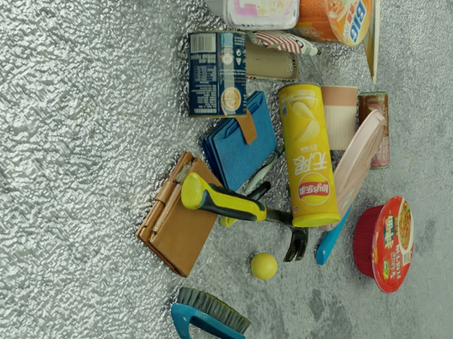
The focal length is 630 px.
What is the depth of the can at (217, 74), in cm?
80.8
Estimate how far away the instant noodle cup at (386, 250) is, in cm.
125.0
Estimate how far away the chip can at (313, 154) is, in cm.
94.9
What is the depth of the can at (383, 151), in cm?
120.8
